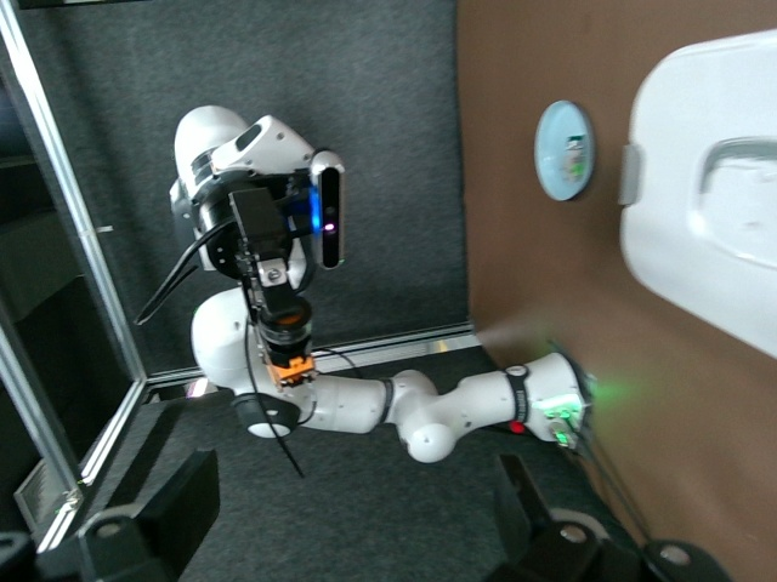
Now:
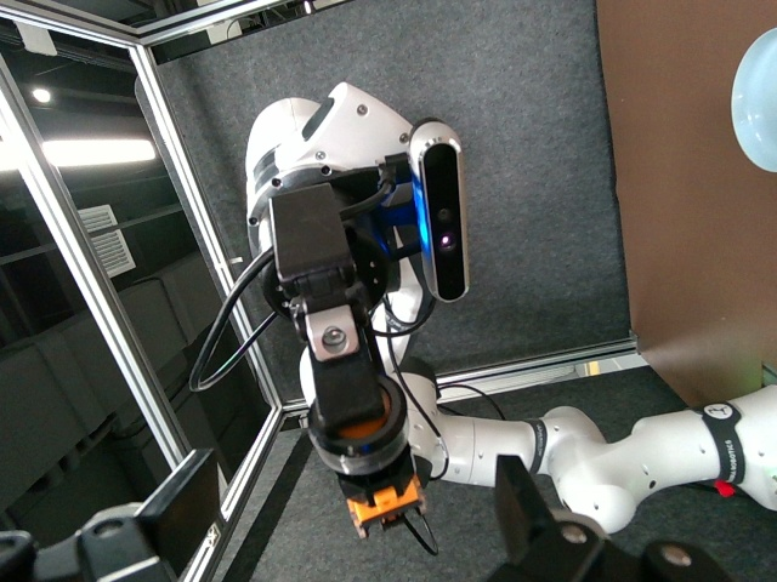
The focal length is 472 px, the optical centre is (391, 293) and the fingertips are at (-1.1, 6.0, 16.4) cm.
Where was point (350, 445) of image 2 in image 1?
[283, 328]
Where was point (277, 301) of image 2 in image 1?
[216, 257]
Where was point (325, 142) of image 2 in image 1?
[253, 154]
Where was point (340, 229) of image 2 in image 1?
[277, 217]
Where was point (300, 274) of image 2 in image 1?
[256, 239]
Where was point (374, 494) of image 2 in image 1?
[290, 359]
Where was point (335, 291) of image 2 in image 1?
[275, 250]
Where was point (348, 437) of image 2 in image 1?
[282, 324]
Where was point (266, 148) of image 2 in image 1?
[200, 149]
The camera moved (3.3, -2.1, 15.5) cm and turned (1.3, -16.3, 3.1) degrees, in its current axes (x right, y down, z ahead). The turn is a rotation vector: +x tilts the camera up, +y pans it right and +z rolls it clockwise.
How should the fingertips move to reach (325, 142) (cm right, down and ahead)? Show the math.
Same point in image 1: (253, 154)
Lens distortion: small
With the camera's turn undone = (253, 154) rotated by (-1.3, 16.3, -3.1) degrees = (385, 175)
Parallax in x = 385 - 325 = 60 px
Pixels from centre = 385 - 391 = -6 px
Depth = (focal length * move right - pixels from centre * move ahead) / parallax = (472 * 3.3 - (-6) * 15.5) / 60 = (1557.6 - (-93)) / 60 = 1650.6 / 60 = 27.5 cm
Right of the camera = (x - centre x) * depth / focal length = (325 - 391) * 27.5 / 472 = -3.8 cm
Down from the camera = (y - centre y) * depth / focal length = (142 - 293) * 27.5 / 472 = -8.8 cm
Offset = (right, down, depth) - fingertips = (-3.8, -8.8, 27.5) - (-1.1, 6.0, 16.4) = (-2.7, -14.8, 11.1) cm
If I closed now, would that point be between the fingertips? no
